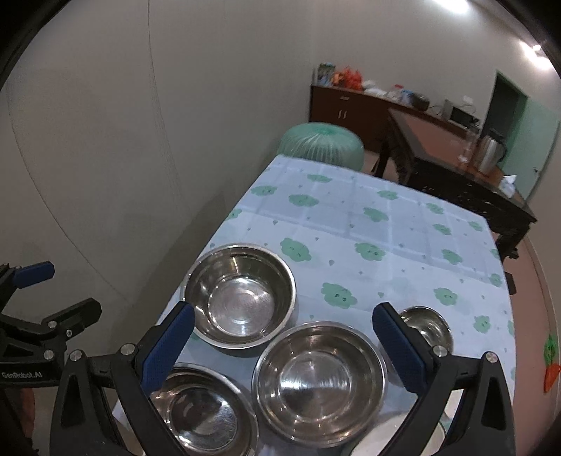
Say whether pixel (285, 60) sits closer to the lens than pixel (392, 107) does. Answer yes or no.
Yes.
is the camera less than 100 cm away from pixel (136, 237)
Answer yes or no.
Yes.
What distance is pixel (273, 392) from the camera at?
Its depth is about 24.6 cm.
Pixel (410, 377) vs pixel (315, 390): is the first one nearer the camera? Answer yes or no.
Yes.
Range to pixel (210, 409)?
Close to 22.8 cm.
What's the distance between pixel (410, 377) and pixel (315, 390)?
25.0 cm
